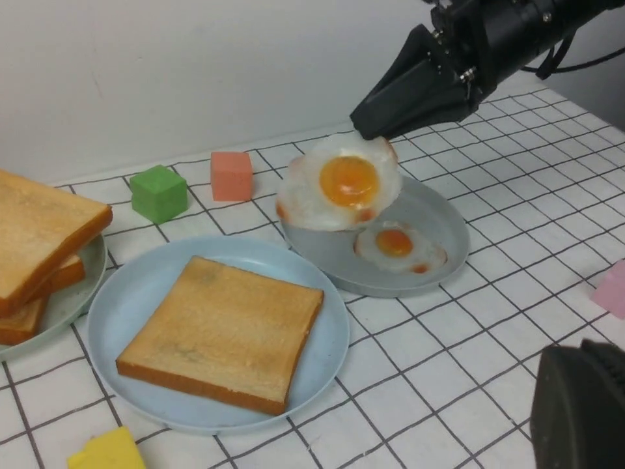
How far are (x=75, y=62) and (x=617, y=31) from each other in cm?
82.4

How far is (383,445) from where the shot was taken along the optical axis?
394 millimetres

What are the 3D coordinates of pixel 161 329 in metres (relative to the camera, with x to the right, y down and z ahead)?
(-0.106, 0.067, 0.423)

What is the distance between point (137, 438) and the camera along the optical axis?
0.38m

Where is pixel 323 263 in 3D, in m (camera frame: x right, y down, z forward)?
(0.010, 0.026, 0.522)

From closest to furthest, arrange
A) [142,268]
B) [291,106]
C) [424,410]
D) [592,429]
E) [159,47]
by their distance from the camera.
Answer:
1. [592,429]
2. [424,410]
3. [142,268]
4. [159,47]
5. [291,106]

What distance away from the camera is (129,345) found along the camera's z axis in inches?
16.09

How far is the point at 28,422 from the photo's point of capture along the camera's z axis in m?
0.38

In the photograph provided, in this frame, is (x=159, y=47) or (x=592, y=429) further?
(x=159, y=47)

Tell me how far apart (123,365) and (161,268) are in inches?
4.21

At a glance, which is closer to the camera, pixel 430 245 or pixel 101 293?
pixel 101 293

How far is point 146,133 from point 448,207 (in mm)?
315

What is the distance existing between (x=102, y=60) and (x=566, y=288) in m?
0.47

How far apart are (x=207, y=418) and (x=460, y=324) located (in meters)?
0.23

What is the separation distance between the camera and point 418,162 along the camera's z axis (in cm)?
69.9

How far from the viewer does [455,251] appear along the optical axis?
0.56 metres

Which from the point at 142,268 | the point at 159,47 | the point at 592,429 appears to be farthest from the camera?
the point at 159,47

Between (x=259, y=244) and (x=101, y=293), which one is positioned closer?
(x=101, y=293)

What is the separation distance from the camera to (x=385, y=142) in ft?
1.32

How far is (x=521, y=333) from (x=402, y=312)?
4.09 inches

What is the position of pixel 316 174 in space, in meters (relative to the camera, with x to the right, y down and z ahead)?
(0.002, -0.039, 0.385)

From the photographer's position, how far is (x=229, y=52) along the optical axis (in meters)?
0.59

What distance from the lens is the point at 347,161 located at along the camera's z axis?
15.35 inches
